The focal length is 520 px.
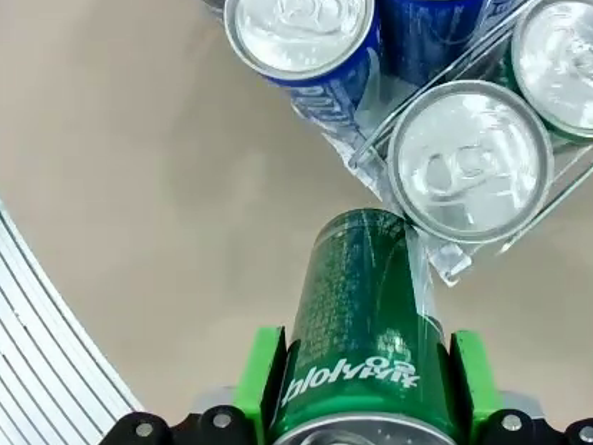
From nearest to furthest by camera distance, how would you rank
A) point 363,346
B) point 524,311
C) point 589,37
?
1. point 363,346
2. point 589,37
3. point 524,311

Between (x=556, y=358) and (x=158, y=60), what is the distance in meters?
0.321

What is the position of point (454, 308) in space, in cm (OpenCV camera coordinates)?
(9.3, 5.2, 29.4)

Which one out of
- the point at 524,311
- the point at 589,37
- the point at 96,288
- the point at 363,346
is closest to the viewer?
the point at 363,346

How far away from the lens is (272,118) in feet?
1.028

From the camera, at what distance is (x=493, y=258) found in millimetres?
287

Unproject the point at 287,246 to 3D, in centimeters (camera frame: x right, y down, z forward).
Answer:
(-0.6, 1.5, 31.5)

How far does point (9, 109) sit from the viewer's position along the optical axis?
0.361 m

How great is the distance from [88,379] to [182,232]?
284 millimetres

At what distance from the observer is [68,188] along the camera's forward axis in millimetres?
350

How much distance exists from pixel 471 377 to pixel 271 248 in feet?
0.694

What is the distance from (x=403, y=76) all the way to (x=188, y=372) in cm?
23.3

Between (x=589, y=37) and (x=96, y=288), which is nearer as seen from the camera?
(x=589, y=37)

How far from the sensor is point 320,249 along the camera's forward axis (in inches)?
7.34

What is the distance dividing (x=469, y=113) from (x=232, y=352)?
0.758 ft

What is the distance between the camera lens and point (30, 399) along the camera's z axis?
1.744 feet

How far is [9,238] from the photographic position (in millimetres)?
525

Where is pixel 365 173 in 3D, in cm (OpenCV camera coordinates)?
(4.0, -2.8, 29.5)

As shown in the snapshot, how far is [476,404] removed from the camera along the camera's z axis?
105 mm

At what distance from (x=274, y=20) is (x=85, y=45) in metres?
0.239

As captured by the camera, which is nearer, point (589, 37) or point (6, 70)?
point (589, 37)

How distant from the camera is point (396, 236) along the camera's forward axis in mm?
180

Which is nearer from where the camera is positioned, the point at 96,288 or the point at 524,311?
the point at 524,311
